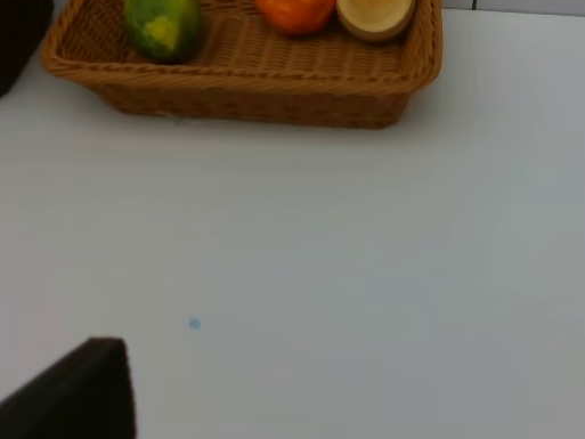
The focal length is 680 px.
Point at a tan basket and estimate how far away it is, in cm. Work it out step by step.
Location: (245, 96)
Edges: (53, 23), (442, 41)
Span in the image = √((442 - 53)² + (41 - 23)²) = 389 px
Actual span ≈ 29.3 cm
Depth = focal length × actual span / span in the image = 680 × 29.3 / 389 = 51.2 cm
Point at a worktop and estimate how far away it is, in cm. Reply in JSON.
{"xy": [456, 254], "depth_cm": 45.9}
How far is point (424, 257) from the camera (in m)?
0.457
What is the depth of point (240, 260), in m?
0.456
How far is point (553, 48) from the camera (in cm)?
60.8
